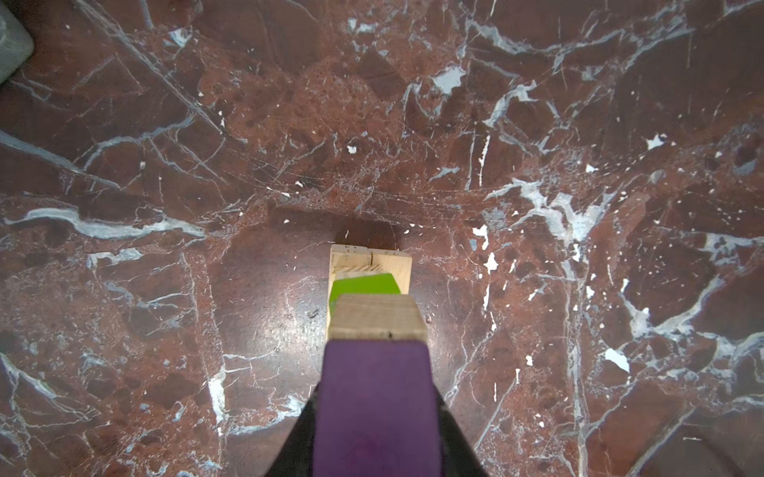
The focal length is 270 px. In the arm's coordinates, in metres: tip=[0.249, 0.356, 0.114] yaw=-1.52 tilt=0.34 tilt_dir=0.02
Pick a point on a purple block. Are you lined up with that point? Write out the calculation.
Purple block: pixel (378, 436)
Spot straight below the gripper: (367, 294)
Gap right in the picture ≈ 0.003 m
Gap up in the picture ≈ 0.011 m, ignoring height (the point only appears below the landing spot because of the viewpoint)
Picture right, in the arm's axes = (cos(yaw), sin(yaw)) = (cos(-1.52), sin(-1.52)) = (0.051, -0.999)
Picture up, in the arm's axes = (-sin(yaw), cos(yaw)) = (0.999, 0.051)
Move = gap right × picture right + gap up × picture up = 0.003 × (0.051, -0.999) + 0.011 × (0.999, 0.051) = (0.011, -0.002) m
Goal = tip + move = (0.249, 0.356) + (0.011, -0.002) = (0.260, 0.354) m
Length of the move = √(0.011² + (-0.002)²) = 0.011 m
Lined up (within 0.02 m)? 0.011 < 0.02, so yes
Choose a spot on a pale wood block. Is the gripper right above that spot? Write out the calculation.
Pale wood block: pixel (370, 317)
Spot straight below the gripper: (367, 294)
Gap right in the picture ≈ 0.000 m
Gap up in the picture ≈ 0.029 m, ignoring height (the point only appears below the landing spot because of the viewpoint)
Picture right, in the arm's axes = (cos(yaw), sin(yaw)) = (cos(-1.52), sin(-1.52)) = (0.051, -0.999)
Picture up, in the arm's axes = (-sin(yaw), cos(yaw)) = (0.999, 0.051)
Move = gap right × picture right + gap up × picture up = 0.000 × (0.051, -0.999) + 0.029 × (0.999, 0.051) = (0.029, 0.001) m
Goal = tip + move = (0.249, 0.356) + (0.029, 0.001) = (0.278, 0.357) m
Length of the move = √(0.029² + 0.001²) = 0.029 m
Lined up (within 0.02 m)? 0.029 ≥ 0.02, so no
